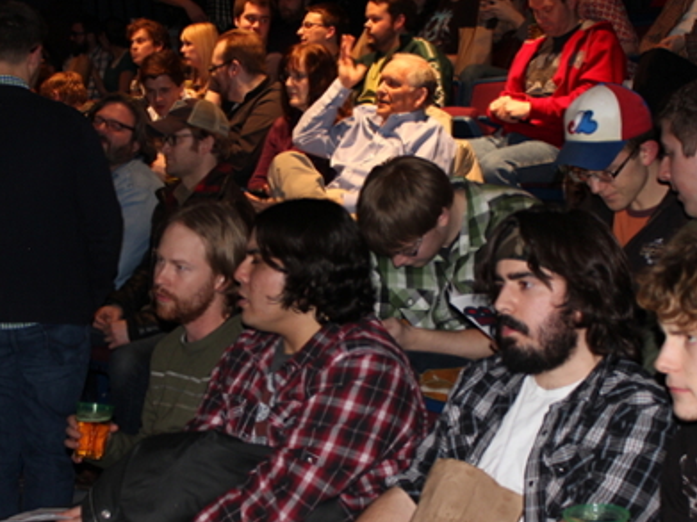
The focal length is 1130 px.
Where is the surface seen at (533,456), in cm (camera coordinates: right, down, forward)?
(35, 37, 216)

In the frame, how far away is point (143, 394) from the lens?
12.5 ft

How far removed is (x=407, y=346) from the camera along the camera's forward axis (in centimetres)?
333

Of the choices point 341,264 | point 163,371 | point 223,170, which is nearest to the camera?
point 341,264

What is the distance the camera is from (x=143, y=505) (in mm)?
2490

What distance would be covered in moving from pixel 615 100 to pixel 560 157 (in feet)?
0.74

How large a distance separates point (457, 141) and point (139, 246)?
1.41m

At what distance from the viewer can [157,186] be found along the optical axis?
4.92 meters

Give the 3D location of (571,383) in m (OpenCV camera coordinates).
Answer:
(0.44, 0.24, 2.26)

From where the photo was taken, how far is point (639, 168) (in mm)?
3278

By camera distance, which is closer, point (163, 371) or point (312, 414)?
point (312, 414)

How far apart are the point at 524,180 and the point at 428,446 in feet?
9.81

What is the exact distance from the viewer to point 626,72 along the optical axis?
17.4 feet

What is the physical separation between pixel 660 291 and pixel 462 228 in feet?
5.33

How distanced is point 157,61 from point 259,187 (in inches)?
44.7

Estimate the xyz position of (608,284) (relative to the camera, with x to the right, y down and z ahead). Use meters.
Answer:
(0.51, 0.05, 2.25)

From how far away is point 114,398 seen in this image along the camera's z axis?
387cm

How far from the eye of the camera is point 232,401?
2.83 meters

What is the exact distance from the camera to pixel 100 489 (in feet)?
8.29

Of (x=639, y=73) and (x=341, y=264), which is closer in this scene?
(x=341, y=264)

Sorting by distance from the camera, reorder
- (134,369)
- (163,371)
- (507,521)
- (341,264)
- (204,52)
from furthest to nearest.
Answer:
(204,52) > (134,369) > (163,371) > (341,264) > (507,521)

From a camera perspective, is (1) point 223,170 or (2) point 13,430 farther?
(1) point 223,170

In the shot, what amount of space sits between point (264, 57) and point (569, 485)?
14.0ft
